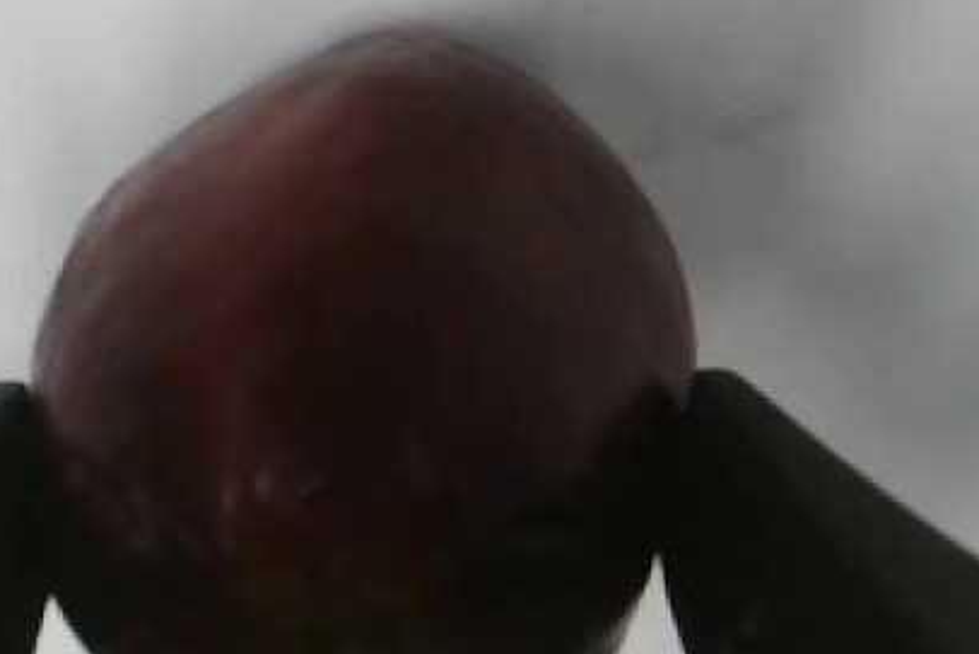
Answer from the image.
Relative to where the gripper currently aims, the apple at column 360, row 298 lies 0.1 cm left and 2.7 cm up.
